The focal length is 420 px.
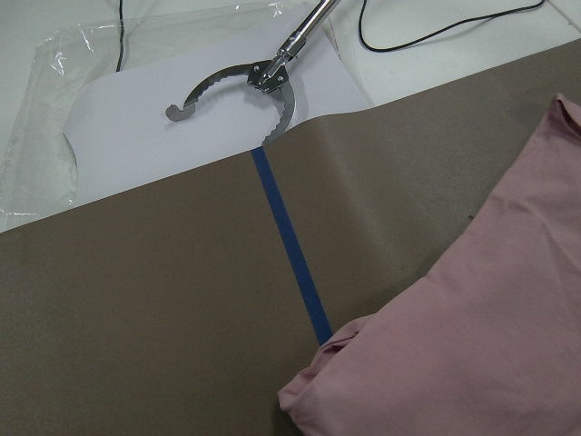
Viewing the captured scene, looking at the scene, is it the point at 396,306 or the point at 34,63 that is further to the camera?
the point at 34,63

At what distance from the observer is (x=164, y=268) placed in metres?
0.294

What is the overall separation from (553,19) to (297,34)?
1.018 feet

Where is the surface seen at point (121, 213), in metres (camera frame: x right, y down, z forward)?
(-0.128, -0.005, 0.320)

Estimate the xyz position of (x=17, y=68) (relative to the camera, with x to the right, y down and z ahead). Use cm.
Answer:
(-37.7, -21.0, 57.9)

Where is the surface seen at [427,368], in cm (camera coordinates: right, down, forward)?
(7.9, 8.5, 24.4)

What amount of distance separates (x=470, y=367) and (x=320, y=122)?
0.203m

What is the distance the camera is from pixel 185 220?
310mm

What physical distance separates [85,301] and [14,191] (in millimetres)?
265

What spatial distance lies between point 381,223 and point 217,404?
15.5 cm

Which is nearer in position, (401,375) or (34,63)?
(401,375)

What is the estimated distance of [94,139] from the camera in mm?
494

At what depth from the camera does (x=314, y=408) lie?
0.240m

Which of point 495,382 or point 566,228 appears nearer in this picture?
point 495,382

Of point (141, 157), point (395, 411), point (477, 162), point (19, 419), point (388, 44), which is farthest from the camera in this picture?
point (388, 44)

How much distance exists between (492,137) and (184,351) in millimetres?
264

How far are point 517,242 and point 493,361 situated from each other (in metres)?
0.080

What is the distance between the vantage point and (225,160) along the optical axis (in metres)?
0.332

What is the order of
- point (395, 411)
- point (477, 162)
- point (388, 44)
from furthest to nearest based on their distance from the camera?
point (388, 44) > point (477, 162) > point (395, 411)

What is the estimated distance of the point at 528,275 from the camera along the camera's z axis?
26.2 cm

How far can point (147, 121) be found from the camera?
0.498 meters

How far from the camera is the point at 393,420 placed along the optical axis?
233mm

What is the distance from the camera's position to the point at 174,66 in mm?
538
